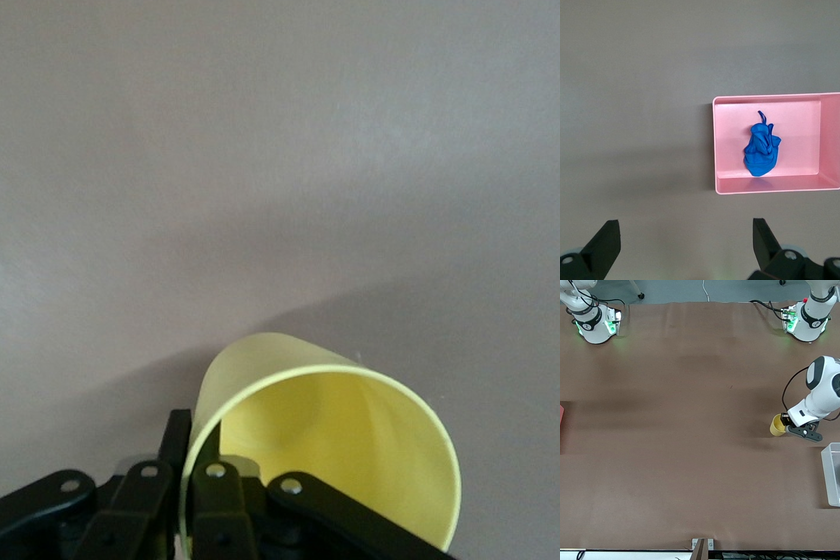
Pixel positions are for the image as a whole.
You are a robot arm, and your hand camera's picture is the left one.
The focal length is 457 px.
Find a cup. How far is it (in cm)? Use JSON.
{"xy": [337, 442], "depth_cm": 19.1}
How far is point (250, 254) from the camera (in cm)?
23.0
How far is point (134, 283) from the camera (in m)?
0.22
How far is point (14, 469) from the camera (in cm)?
22.2
